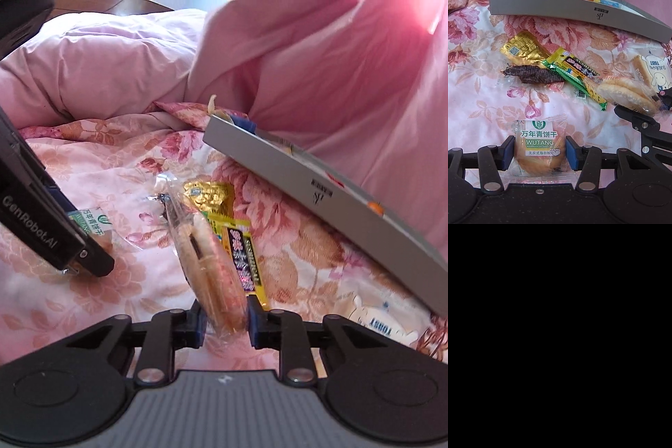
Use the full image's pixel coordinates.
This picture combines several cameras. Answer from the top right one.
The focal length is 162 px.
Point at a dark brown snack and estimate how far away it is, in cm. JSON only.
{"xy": [535, 76], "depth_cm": 21.4}
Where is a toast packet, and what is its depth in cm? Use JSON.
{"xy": [652, 71], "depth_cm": 22.3}
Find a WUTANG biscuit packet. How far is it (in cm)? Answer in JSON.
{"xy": [540, 146], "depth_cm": 13.0}
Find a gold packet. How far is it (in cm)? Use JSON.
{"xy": [522, 47], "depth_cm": 24.0}
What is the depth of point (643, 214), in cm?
3.8
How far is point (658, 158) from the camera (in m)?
0.109
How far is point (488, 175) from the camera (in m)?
0.067
